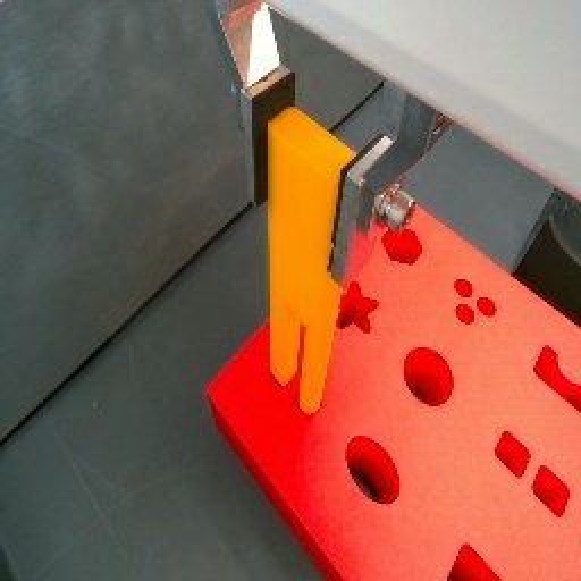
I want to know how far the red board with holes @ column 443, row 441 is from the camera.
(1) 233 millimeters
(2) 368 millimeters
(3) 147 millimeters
(1) 233 millimeters
